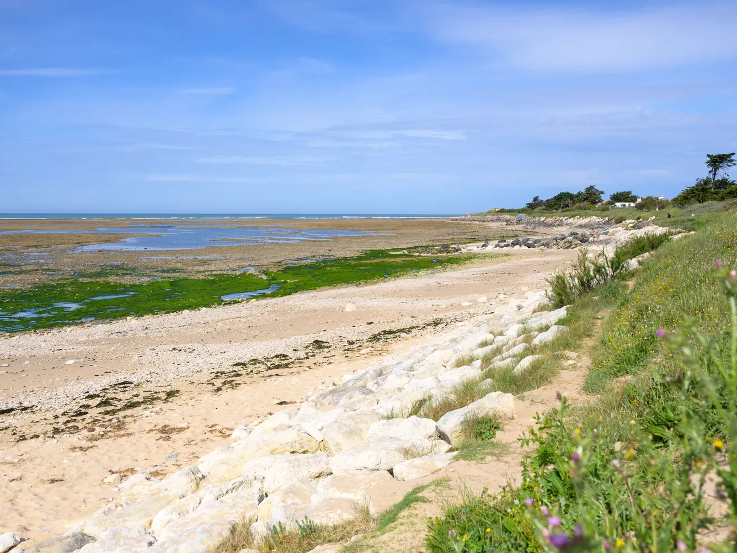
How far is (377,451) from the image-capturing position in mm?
5361

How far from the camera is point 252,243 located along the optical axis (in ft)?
155

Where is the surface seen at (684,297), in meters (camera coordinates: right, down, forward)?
(3.97, 0.26, 6.72)

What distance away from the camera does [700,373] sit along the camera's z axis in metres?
1.65

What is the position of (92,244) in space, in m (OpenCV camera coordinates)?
(-22.39, -2.64, 46.54)

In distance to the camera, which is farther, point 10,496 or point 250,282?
point 250,282

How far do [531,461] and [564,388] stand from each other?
2.79 metres

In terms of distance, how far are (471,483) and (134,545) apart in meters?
2.88

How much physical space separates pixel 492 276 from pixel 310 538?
20.4 meters

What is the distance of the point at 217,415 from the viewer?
9.41 meters

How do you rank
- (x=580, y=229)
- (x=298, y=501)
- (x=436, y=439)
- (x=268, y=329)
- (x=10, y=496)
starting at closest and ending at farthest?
(x=298, y=501), (x=436, y=439), (x=10, y=496), (x=268, y=329), (x=580, y=229)

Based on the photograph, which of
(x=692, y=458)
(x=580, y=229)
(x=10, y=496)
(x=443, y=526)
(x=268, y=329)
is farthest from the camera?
(x=580, y=229)

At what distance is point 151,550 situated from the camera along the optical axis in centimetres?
443

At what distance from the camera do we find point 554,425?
11.5 ft

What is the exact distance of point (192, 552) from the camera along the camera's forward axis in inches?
168

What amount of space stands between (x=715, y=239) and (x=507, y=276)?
12.7m

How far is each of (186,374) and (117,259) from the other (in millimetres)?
24809

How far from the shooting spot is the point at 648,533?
7.49 feet

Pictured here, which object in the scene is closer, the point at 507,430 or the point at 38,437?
the point at 507,430

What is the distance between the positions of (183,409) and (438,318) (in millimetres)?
7957

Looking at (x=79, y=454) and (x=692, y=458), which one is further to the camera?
(x=79, y=454)

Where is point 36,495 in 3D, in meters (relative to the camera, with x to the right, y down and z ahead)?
(-4.08, 2.70, 7.10)

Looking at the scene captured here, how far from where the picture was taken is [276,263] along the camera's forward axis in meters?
31.6
